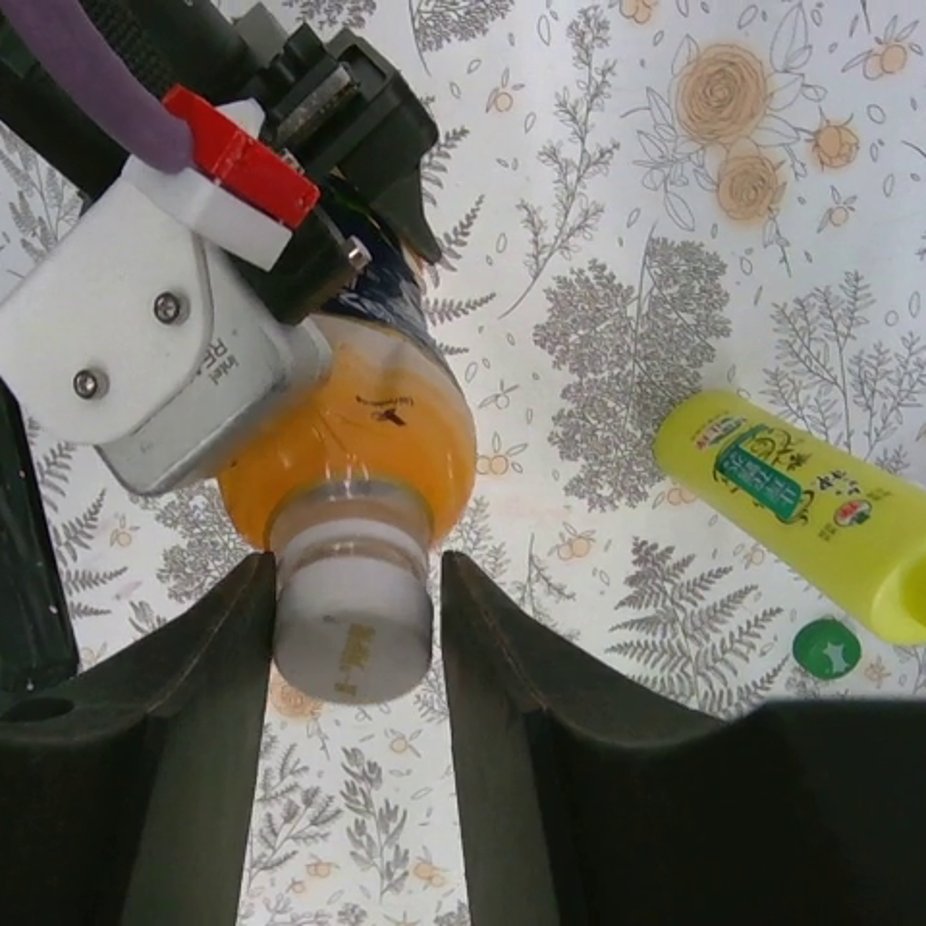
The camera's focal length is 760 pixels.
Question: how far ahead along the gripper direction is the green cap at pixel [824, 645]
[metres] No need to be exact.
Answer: 0.10 metres.

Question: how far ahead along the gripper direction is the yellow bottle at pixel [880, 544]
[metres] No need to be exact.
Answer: 0.04 metres.

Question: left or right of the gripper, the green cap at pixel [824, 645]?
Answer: Right.

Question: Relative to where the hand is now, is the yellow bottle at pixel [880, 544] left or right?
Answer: Right.

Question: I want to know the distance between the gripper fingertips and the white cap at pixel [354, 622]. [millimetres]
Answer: 19 millimetres.

